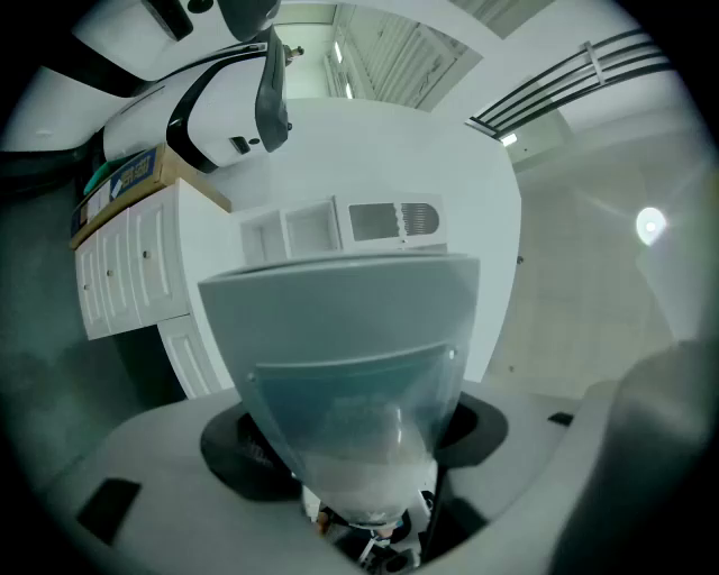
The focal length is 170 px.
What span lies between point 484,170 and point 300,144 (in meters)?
1.73

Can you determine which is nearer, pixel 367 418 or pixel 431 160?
pixel 367 418

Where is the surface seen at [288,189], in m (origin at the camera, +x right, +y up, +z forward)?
(-0.430, 0.612, 0.900)

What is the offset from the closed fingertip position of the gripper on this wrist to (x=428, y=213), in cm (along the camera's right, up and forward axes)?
(38.5, 48.2, 76.2)

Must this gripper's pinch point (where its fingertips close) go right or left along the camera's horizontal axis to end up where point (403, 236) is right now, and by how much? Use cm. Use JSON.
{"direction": "right", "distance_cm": 22.6}

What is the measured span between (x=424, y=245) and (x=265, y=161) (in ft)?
3.65

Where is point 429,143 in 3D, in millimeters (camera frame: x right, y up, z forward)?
(601, 1249, 1115)

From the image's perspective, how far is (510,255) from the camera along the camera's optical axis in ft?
4.82

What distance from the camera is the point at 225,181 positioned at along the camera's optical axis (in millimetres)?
794

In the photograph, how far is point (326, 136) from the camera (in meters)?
0.92

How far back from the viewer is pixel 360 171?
99.7 centimetres

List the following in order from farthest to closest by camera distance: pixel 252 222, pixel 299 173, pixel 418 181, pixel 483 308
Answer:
pixel 483 308
pixel 418 181
pixel 299 173
pixel 252 222

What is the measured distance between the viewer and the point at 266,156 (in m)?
0.84

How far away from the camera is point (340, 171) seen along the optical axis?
96.8cm

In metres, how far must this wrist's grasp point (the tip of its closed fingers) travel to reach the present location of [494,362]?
2.35

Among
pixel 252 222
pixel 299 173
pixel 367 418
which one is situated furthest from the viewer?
pixel 299 173

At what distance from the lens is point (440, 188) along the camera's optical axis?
116.0 centimetres

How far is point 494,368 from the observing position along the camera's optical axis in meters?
1.63

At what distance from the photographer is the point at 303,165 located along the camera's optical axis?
0.91 meters

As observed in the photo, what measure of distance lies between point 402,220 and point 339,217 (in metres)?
0.33

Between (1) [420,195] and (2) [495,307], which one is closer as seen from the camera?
(1) [420,195]

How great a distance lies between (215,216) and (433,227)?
112.5 centimetres

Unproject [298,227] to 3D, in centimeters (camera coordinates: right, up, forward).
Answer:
(-36.0, 37.1, 94.3)

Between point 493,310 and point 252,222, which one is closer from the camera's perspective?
point 252,222

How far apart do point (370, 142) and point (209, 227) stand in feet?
3.82

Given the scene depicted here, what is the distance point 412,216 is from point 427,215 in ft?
0.33

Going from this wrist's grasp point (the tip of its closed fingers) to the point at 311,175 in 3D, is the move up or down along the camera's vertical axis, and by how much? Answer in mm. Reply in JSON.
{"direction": "up", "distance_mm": 770}
